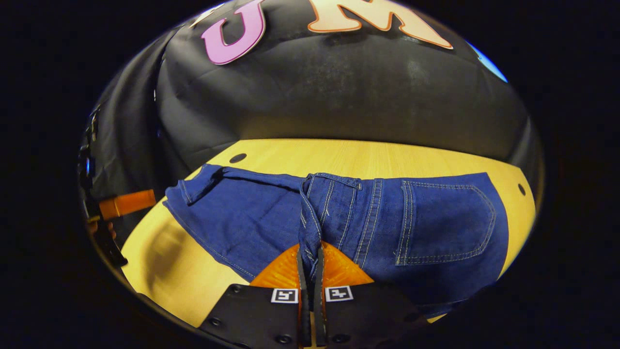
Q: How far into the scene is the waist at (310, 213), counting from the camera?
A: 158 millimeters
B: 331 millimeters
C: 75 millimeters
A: A
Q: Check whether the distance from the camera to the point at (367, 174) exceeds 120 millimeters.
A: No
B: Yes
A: B
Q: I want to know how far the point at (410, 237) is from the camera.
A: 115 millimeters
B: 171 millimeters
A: A
